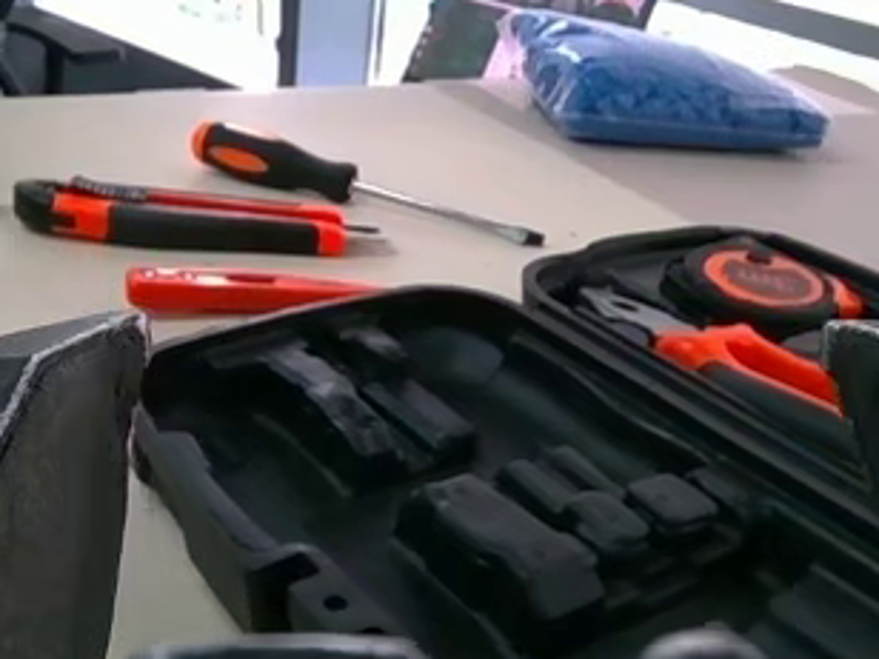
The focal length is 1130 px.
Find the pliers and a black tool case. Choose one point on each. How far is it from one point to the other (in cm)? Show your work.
Pliers: pixel (115, 212), depth ≈ 45.5 cm
Black tool case: pixel (432, 397), depth ≈ 34.0 cm
Difference in the image plane ≈ 14.3 cm
Depth difference = 45.5 - 34.0 = 11.5 cm
Distance = sqrt(difference in the image plane^2 + depth difference^2) = sqrt(14.3^2 + 11.5^2) = 18.4 cm
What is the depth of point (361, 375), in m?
0.352
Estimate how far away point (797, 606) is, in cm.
26.9
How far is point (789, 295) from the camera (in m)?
0.413
